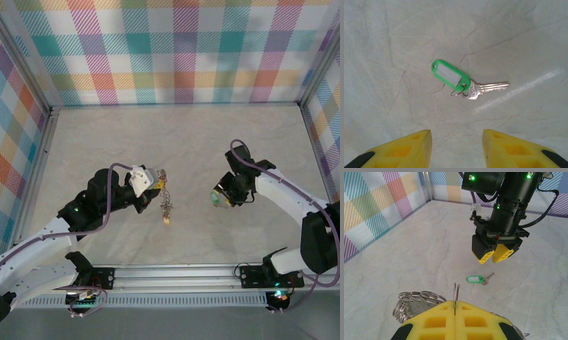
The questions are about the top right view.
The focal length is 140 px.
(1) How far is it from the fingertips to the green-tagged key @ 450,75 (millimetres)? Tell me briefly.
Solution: The gap between the jaw tips and the green-tagged key @ 450,75 is about 73 millimetres.
